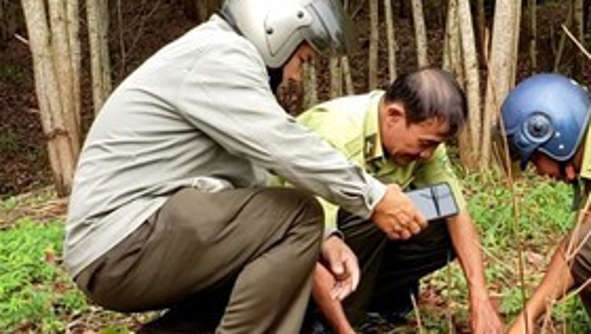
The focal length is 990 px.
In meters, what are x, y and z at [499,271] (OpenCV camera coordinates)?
(0.94, 0.48, 4.48)

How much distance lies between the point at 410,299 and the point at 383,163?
64 centimetres

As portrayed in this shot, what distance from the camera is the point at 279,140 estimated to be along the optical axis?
2.83 metres

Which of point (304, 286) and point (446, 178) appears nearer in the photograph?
point (304, 286)

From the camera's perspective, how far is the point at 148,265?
294 centimetres

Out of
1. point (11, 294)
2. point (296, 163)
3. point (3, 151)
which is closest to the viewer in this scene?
point (296, 163)

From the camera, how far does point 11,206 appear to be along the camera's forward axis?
8570mm

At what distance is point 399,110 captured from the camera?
3270 mm

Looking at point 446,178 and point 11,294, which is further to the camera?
point 11,294

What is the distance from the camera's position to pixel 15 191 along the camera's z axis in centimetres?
1369

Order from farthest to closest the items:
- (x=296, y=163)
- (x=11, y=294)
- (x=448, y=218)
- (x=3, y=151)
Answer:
(x=3, y=151), (x=11, y=294), (x=448, y=218), (x=296, y=163)

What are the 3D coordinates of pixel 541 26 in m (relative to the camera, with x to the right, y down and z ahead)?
(3.89, -2.22, 15.35)

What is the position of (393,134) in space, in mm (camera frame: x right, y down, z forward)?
(335, -111, 3350)

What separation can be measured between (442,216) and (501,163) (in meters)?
3.23

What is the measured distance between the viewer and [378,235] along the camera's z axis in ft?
11.8

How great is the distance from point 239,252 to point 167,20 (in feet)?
65.2

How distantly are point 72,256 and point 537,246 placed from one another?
2755 millimetres

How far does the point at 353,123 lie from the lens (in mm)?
3480

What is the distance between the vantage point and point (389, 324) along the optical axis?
3.89 meters

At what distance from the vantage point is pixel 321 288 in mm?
3193

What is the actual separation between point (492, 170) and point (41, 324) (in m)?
3.65

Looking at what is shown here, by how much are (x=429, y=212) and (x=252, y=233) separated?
33.2 inches
